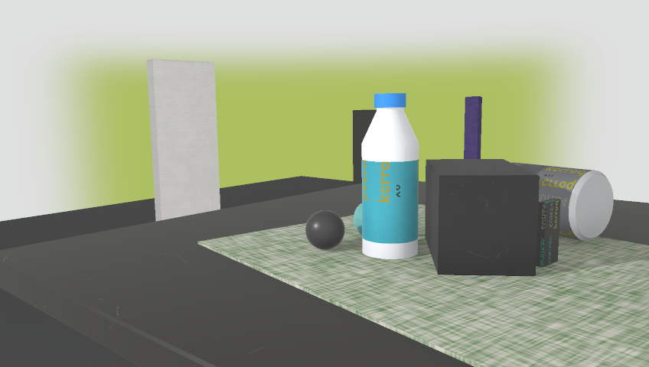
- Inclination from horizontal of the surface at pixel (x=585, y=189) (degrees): 89
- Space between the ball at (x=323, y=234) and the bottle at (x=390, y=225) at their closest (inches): 0.7
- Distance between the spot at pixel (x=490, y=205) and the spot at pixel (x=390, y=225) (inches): 3.9
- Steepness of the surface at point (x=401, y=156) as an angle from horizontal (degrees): 90
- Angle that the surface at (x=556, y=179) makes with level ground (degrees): 41
